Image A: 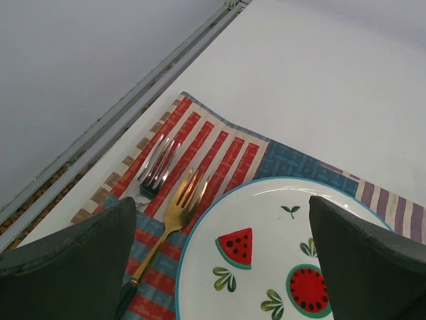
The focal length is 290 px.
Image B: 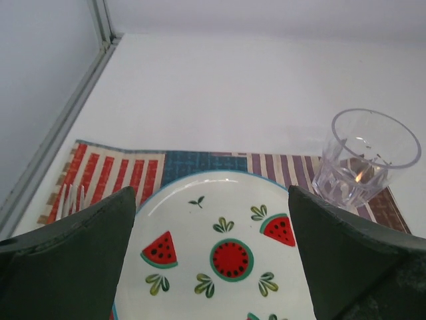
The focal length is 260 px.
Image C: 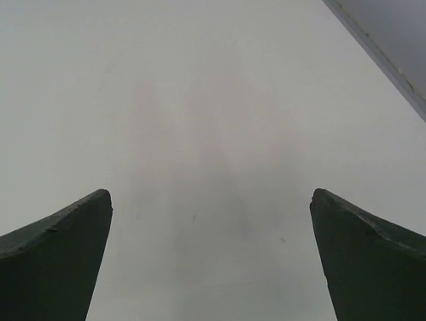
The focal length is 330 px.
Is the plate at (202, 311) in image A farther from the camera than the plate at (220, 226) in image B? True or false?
false
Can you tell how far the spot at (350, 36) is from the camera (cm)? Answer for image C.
41.3
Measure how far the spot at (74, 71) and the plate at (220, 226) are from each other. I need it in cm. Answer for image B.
42.7
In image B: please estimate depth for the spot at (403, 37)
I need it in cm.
59.7
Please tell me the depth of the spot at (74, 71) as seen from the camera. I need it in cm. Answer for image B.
49.3
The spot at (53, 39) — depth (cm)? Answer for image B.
42.0
